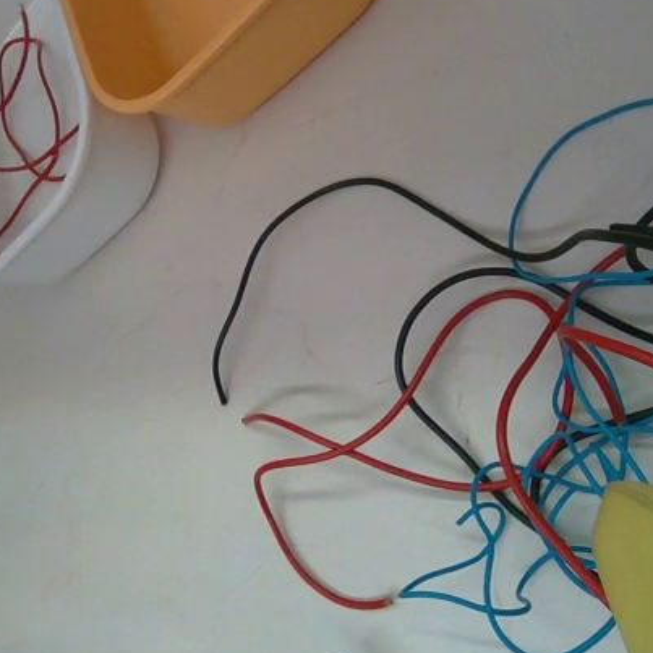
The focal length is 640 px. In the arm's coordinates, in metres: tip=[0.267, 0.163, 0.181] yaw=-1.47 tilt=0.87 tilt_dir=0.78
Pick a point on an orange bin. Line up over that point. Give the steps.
Orange bin: pixel (203, 2)
Spot straight below the gripper: (556, 449)
Offset right in the image ≈ -0.173 m
Offset up in the image ≈ 0.242 m
Image right, in the arm's axes = (cos(yaw), sin(yaw)) = (cos(-1.47), sin(-1.47)) = (0.101, -0.995)
Image up, in the arm's axes = (-sin(yaw), cos(yaw)) = (0.995, 0.101)
Move = offset right * image right + offset up * image up = -0.173 * (0.101, -0.995) + 0.242 * (0.995, 0.101) = (0.223, 0.197) m
Target = tip + move = (0.267, 0.163) + (0.223, 0.197) = (0.490, 0.360) m
Length of the move = sqrt(0.223^2 + 0.197^2) = 0.298 m
Lined up to begin with (within 0.02 m)? 0.298 >= 0.02, so no
